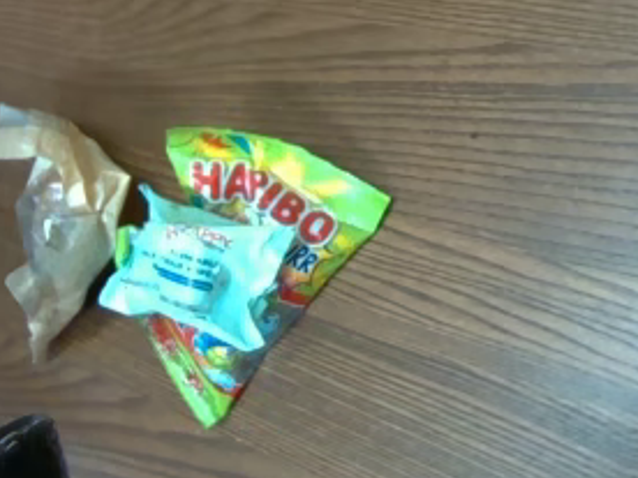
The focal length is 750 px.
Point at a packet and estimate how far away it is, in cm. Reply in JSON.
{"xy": [195, 262], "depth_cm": 41.7}
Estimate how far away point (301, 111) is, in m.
0.509
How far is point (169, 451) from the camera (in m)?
0.495
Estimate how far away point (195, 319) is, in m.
0.404
